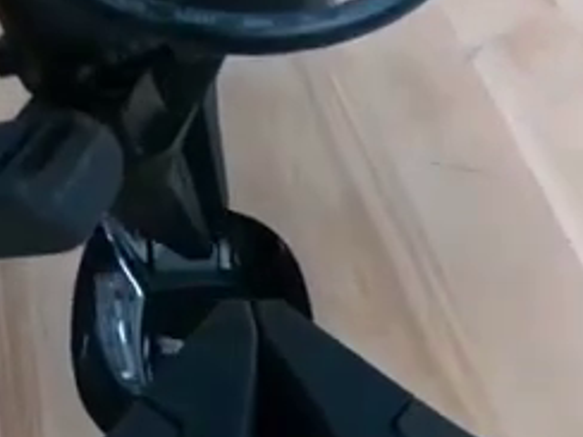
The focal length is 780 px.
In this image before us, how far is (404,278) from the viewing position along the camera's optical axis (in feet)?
0.973

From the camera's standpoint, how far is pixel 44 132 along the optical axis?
184 millimetres

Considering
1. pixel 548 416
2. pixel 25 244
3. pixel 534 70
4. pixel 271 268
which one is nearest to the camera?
pixel 25 244

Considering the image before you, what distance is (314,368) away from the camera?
8.2 centimetres

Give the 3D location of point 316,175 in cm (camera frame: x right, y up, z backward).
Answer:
(0.9, 1.8, -31.9)

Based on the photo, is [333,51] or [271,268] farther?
[333,51]

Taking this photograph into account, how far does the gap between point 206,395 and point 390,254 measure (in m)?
0.231

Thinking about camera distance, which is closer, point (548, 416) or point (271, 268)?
point (548, 416)

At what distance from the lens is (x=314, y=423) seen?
2.86 inches

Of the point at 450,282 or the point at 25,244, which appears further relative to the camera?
the point at 450,282

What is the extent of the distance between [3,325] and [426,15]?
22.4 cm

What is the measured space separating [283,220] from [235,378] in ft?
0.761

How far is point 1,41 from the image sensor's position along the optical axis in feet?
0.749

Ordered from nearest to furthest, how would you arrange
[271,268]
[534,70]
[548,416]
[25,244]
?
[25,244] < [548,416] < [271,268] < [534,70]

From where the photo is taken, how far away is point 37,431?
0.280m

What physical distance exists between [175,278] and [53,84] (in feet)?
0.298

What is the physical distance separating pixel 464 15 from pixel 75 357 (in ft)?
0.719

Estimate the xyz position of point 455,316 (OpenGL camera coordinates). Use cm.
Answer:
(5.7, -3.5, -28.9)

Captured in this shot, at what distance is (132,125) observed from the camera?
21.3cm

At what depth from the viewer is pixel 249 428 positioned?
72mm

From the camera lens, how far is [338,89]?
33.6cm

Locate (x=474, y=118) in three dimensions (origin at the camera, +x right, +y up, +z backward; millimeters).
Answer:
(72, 41, -324)

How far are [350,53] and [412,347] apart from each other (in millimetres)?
133
